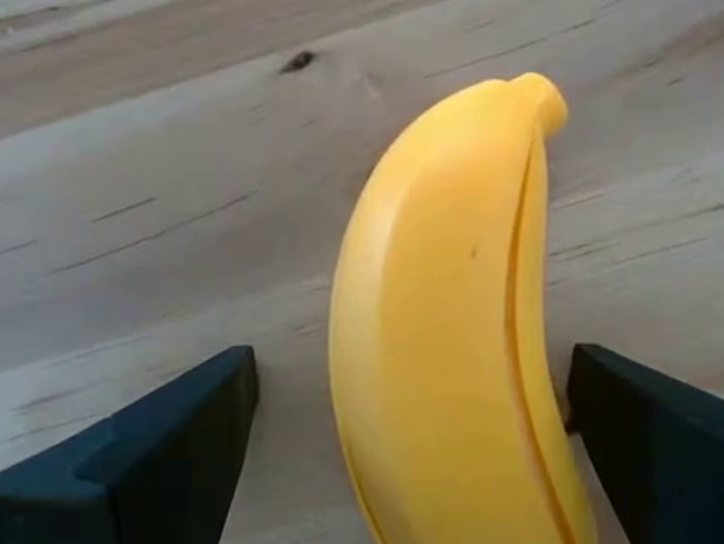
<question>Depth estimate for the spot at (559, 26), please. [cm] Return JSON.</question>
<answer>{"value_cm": 11.2}</answer>
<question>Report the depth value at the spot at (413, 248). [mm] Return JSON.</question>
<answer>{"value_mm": 86}</answer>
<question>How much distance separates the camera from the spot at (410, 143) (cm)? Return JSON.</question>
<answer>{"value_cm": 9.1}</answer>
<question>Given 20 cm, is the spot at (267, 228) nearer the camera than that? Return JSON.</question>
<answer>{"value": true}</answer>
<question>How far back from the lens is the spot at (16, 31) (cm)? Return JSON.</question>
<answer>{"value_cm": 11.2}</answer>
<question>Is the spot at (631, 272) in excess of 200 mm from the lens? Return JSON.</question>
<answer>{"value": false}</answer>
